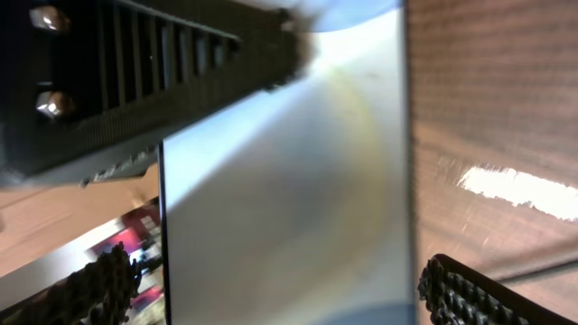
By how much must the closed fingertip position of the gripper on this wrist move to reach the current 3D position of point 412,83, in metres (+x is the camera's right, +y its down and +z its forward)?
(0.071, -0.078, 0.069)

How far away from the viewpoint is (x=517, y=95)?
0.129 meters

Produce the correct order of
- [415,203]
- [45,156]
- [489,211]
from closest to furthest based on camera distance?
1. [45,156]
2. [489,211]
3. [415,203]

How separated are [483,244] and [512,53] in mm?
111

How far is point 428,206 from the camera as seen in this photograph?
19.3 centimetres

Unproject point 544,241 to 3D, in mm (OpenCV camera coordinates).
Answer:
(131, 41, 148)

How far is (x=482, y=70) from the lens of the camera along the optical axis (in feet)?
0.442

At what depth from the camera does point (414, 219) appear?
208mm

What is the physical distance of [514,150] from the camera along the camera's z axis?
0.139 meters

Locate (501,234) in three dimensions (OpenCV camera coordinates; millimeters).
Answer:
(121, 41, 163)

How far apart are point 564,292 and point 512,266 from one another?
22 mm

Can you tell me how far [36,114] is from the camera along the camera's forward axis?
6.2cm

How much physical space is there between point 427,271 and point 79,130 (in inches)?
4.32

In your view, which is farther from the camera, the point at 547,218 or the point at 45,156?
the point at 547,218

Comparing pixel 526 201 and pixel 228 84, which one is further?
pixel 526 201

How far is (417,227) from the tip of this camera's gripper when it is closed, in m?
0.148

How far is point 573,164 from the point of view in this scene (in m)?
0.125

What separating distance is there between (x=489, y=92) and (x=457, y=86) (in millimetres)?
15

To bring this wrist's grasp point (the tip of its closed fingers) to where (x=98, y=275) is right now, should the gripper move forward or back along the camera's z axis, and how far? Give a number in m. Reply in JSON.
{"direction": "back", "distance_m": 0.020}

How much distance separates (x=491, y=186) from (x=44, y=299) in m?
0.188

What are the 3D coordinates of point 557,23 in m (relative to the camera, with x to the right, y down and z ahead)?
(0.102, -0.052, 0.109)

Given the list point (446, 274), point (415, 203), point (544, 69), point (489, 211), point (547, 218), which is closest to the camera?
point (446, 274)

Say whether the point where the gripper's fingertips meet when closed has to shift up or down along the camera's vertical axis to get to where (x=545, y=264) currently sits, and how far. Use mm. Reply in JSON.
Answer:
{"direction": "down", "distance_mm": 20}

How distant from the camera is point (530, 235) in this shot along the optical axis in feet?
0.498

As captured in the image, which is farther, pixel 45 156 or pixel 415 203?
pixel 415 203

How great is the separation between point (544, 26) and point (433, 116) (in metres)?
0.060

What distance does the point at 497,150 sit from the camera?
0.477 feet
